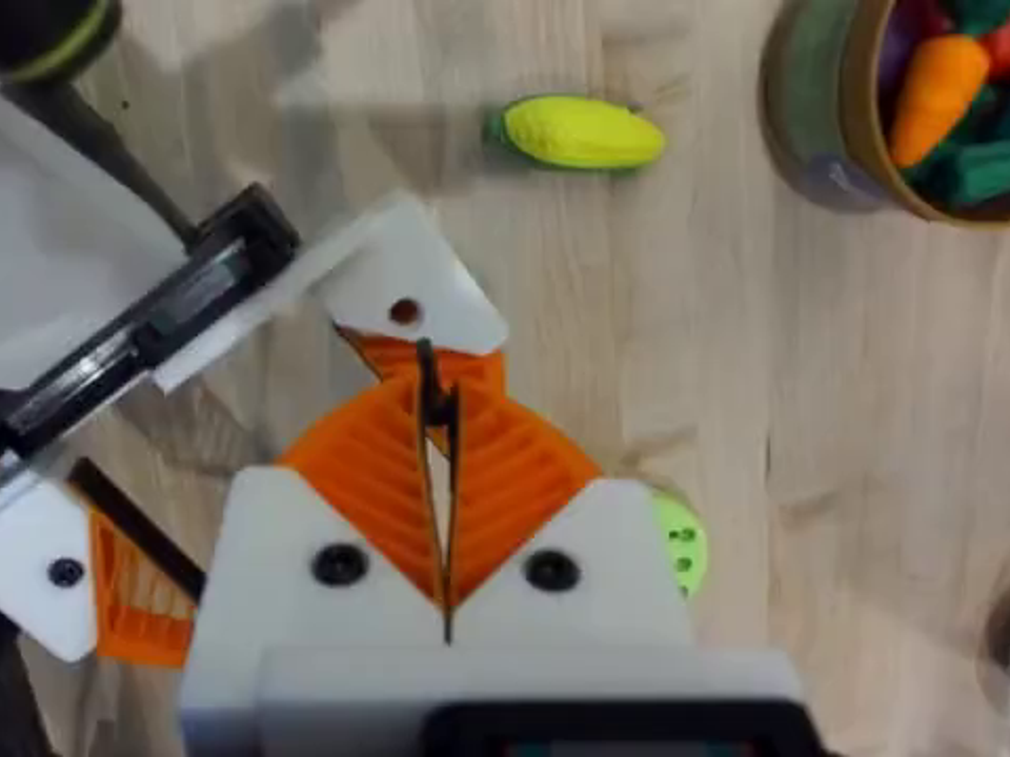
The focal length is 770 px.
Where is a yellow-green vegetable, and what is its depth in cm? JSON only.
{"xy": [583, 131], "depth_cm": 36.4}
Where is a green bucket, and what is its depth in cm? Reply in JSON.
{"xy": [796, 127], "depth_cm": 37.4}
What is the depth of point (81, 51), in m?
0.099
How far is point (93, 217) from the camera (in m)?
0.162
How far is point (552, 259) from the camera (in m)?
0.412
